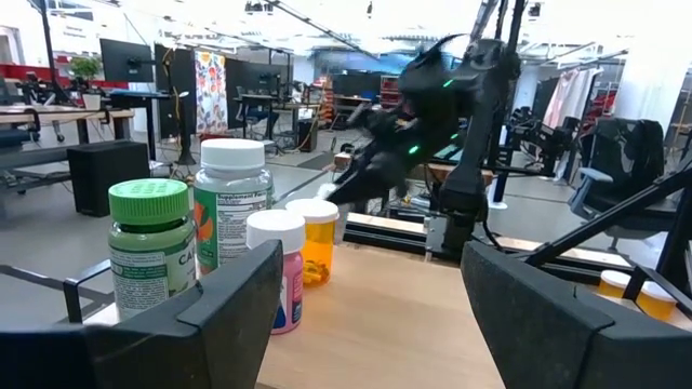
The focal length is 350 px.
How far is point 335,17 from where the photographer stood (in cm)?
483.6

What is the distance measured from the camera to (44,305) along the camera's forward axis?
1635mm

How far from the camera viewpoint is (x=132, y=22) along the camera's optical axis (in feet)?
14.731

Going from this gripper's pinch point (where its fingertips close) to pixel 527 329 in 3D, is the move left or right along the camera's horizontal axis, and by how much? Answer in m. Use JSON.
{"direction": "right", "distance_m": 0.029}

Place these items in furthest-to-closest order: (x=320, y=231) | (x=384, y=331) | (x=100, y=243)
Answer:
(x=100, y=243), (x=320, y=231), (x=384, y=331)

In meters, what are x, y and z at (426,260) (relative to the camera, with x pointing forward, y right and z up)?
(0.679, 0.152, -0.124)

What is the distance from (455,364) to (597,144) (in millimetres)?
2806

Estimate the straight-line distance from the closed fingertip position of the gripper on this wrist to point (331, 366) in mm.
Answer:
138

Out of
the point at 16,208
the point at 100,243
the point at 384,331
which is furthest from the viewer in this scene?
the point at 16,208

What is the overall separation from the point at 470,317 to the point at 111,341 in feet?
0.878

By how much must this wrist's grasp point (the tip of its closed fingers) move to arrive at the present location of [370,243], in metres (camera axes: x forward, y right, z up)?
(0.637, 0.037, -0.080)

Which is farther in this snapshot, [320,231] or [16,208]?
[16,208]

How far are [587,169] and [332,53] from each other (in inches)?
146.10

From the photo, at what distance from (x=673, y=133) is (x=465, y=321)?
441.3cm

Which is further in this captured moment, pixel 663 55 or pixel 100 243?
pixel 663 55

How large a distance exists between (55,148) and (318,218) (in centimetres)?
355.8

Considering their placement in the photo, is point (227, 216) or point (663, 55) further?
point (663, 55)

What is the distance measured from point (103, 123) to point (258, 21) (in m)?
2.747

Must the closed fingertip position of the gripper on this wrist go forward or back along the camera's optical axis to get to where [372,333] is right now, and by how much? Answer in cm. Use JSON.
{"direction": "forward", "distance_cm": 13.8}

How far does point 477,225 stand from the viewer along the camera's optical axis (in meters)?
0.706

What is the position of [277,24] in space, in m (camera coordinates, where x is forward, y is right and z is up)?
(4.965, -1.010, 2.468)

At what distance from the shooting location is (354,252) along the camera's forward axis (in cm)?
36.4

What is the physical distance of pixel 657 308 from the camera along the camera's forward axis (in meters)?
0.492

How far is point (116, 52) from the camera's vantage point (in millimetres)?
3416

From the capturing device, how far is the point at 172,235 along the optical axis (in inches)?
8.48

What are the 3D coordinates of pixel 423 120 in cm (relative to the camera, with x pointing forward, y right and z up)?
(42.8, 9.2, 9.4)

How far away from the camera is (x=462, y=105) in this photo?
1.401 ft
